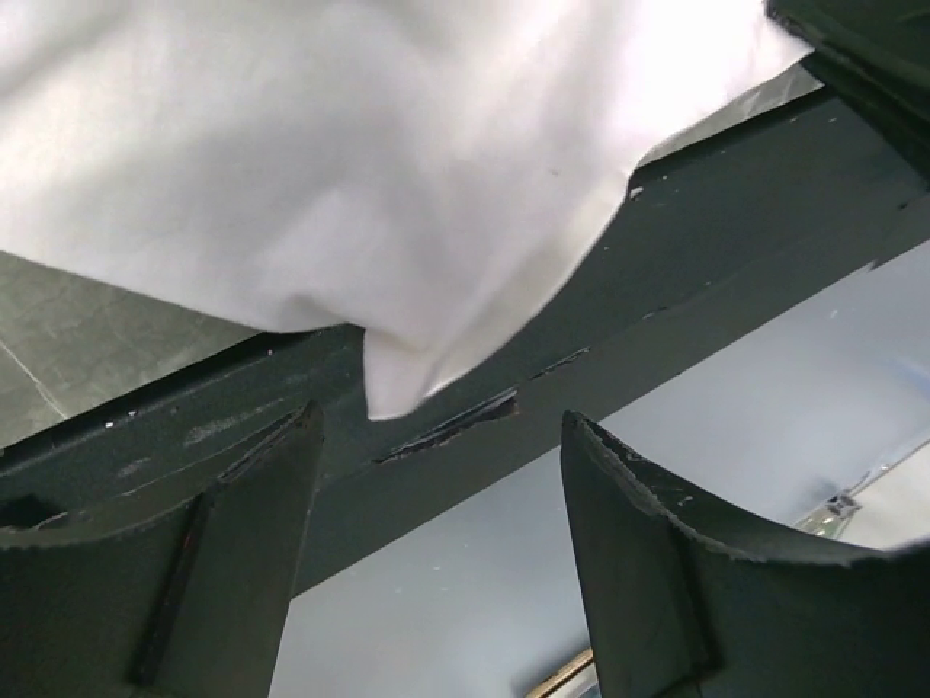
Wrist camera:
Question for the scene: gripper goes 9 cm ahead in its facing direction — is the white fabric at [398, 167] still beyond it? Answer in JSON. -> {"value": false}
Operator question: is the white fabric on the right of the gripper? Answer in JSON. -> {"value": false}
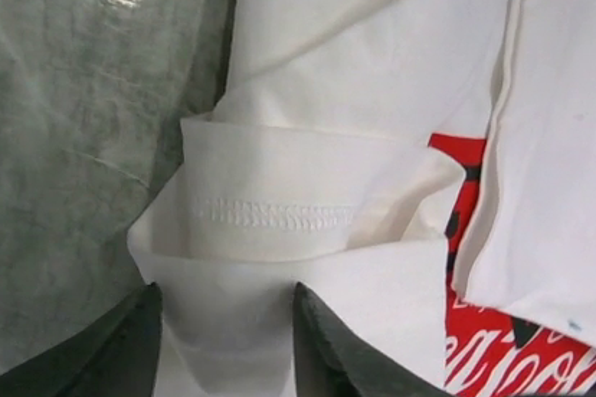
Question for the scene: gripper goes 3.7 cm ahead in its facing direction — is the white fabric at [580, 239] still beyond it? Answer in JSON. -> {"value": true}
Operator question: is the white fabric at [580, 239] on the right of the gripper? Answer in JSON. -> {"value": true}
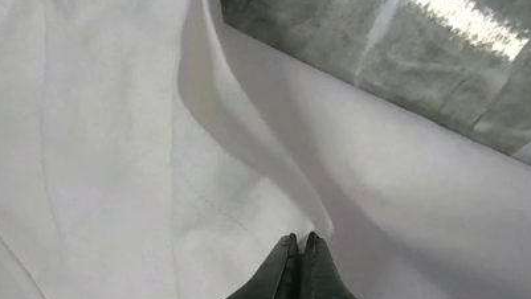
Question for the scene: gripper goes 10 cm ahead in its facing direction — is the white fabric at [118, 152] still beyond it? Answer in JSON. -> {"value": false}
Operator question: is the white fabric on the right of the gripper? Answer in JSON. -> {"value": false}
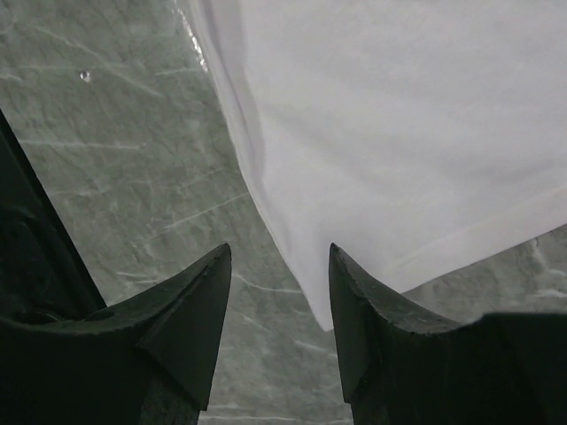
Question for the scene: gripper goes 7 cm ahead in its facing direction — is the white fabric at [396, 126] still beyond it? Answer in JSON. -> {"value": true}
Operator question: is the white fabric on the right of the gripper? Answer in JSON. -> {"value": true}
